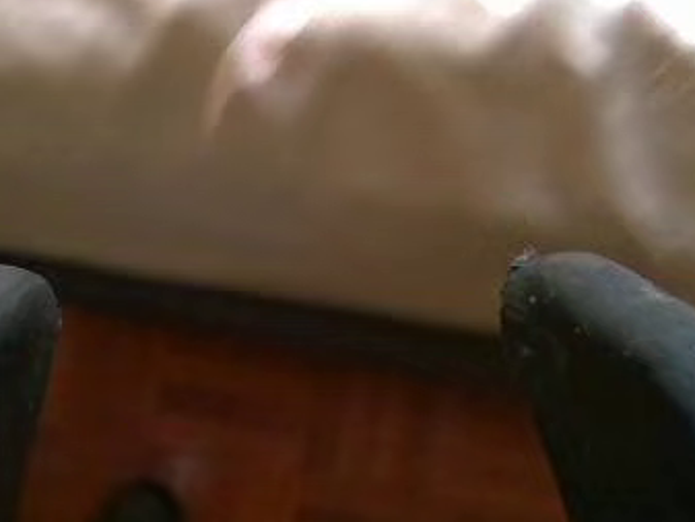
Which is at a greater distance from the camera, the spot at (x=564, y=457) or the spot at (x=386, y=133)?
The spot at (x=386, y=133)
the depth at the spot at (x=260, y=54)?
Approximately 0.292 metres
From this vantage point, how far off is the spot at (x=194, y=139)?
Approximately 0.329 metres
What distance is the spot at (x=182, y=77) from the camera at?
Approximately 0.299 metres
